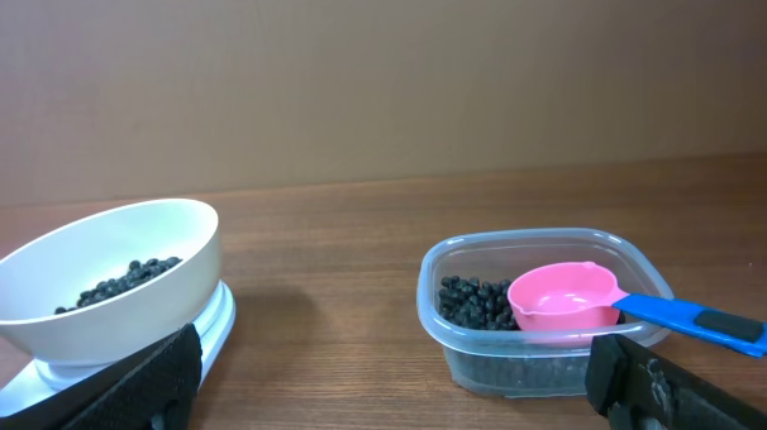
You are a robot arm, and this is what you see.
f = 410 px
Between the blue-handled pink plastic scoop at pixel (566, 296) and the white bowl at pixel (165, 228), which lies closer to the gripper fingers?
the blue-handled pink plastic scoop
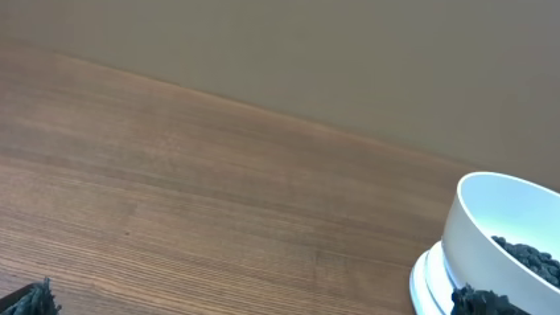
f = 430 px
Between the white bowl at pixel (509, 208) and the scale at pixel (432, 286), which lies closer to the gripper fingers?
the scale
